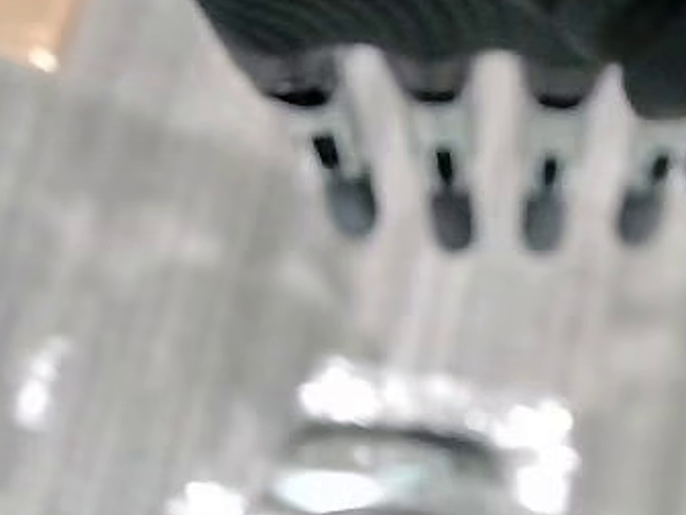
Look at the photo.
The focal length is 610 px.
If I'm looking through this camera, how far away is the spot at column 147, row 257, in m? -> 0.641m, roughly.
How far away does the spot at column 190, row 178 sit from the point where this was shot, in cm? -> That's 65.7cm.
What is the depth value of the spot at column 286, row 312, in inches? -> Somewhere near 24.0in.
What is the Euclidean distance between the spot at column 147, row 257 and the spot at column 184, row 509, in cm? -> About 23.9cm.
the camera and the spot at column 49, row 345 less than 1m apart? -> Yes.
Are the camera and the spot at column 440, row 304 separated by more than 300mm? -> Yes.
